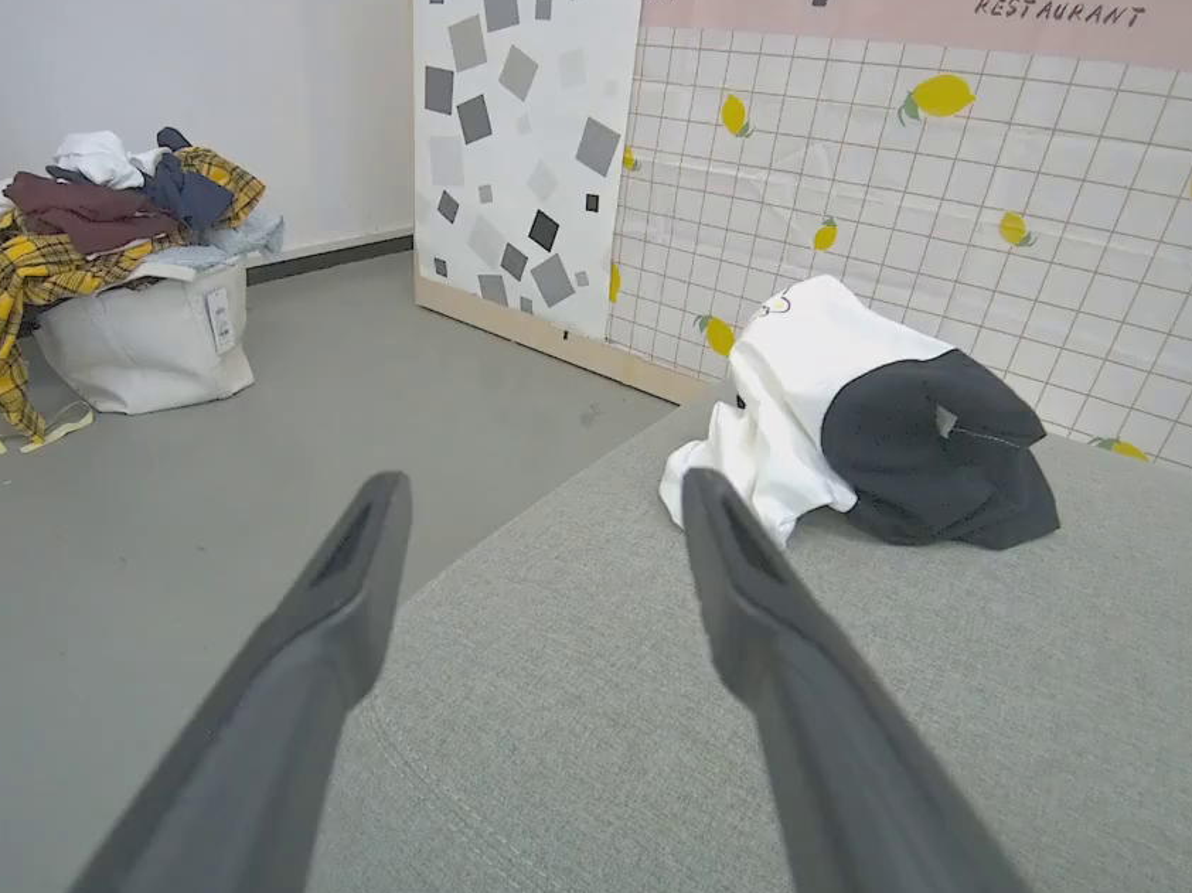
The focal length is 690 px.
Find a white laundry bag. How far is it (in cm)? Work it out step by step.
Location: (140, 346)
Edges: (38, 346), (242, 330)
Size in pixels = √((242 - 38)² + (346 - 330)²) = 205 px
Actual size ≈ 34.5 cm
Depth = focal length · actual size / size in pixels = 690 · 34.5 / 205 = 116.1 cm
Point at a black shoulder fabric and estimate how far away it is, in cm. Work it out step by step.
Location: (946, 487)
Edges: (842, 476), (1042, 436)
Size in pixels = √((1042 - 842)² + (476 - 436)²) = 204 px
Actual size ≈ 9.6 cm
Depth = focal length · actual size / size in pixels = 690 · 9.6 / 204 = 32.5 cm
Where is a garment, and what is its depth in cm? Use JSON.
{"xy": [838, 438], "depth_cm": 35.1}
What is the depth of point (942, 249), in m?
0.926
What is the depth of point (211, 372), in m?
1.219
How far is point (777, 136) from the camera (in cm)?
100.9
